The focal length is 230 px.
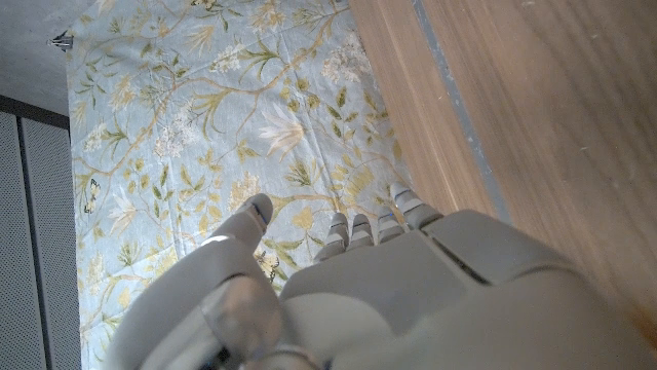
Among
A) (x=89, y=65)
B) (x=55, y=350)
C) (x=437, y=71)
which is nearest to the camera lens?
(x=437, y=71)

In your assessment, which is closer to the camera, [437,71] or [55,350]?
[437,71]

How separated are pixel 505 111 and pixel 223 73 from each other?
0.58 m

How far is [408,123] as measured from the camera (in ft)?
1.30

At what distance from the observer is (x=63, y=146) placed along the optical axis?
3.877 ft

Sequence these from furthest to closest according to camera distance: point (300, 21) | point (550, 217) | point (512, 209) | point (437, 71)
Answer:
point (300, 21) > point (437, 71) > point (512, 209) > point (550, 217)

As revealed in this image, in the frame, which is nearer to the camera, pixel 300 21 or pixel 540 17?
pixel 540 17

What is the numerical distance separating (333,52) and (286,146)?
230 mm

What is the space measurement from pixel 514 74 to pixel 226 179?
1.534 ft

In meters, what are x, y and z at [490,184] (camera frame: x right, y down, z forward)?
(0.162, -0.006, 0.223)

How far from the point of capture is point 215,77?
555 mm

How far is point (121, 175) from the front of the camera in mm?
567

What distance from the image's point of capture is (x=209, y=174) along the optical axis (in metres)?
0.49

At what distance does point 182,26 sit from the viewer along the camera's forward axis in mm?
634

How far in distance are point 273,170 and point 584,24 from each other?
16.89 inches

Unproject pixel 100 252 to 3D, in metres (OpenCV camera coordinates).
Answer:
(-0.536, 0.135, 0.547)

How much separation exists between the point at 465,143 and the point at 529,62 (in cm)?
10.5

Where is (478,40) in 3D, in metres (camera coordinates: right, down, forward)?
(0.121, -0.108, 0.179)

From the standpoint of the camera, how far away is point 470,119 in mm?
220

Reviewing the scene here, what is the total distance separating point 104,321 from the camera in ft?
1.67

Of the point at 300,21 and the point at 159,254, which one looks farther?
the point at 300,21

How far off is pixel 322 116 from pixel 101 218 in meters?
0.59

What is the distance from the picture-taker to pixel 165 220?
1.626ft
